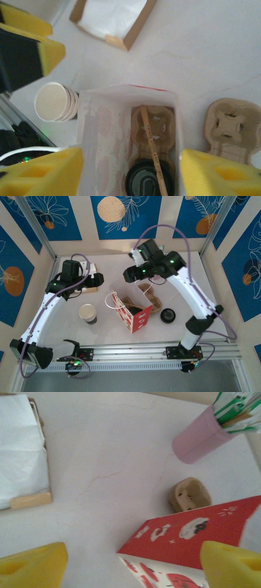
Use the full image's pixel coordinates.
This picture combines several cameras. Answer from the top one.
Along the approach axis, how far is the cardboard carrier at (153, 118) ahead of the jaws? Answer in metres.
0.281 metres
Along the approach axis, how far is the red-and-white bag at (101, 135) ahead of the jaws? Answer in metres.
0.123 metres
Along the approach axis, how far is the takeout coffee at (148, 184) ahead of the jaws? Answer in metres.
0.111 metres
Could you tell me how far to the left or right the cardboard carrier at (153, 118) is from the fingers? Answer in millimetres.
57 millimetres right
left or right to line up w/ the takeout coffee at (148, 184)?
right
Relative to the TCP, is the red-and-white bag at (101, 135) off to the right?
no
